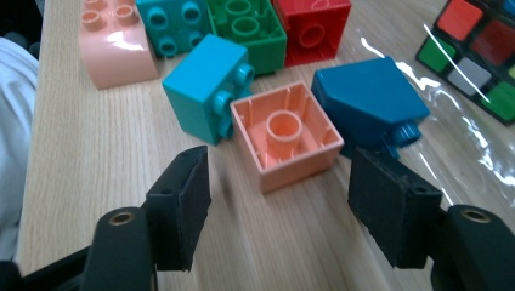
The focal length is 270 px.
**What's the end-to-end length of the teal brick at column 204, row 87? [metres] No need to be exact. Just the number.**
0.04

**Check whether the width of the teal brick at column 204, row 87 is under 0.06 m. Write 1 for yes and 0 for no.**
1

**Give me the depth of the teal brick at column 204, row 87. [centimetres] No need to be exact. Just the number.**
10

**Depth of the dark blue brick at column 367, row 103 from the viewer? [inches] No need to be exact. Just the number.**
4

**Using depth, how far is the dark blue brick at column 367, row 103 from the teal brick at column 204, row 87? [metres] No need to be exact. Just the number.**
0.06

